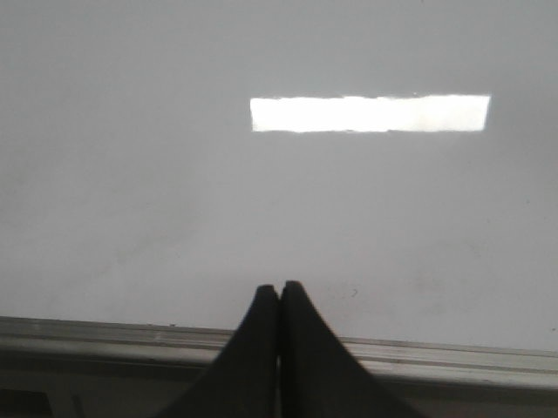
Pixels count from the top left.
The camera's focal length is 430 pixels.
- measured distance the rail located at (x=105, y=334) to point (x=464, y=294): 20.8 cm
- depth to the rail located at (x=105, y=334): 25.4 cm
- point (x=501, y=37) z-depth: 27.2 cm
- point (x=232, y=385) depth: 7.0 cm
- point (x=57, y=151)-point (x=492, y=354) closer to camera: point (x=492, y=354)
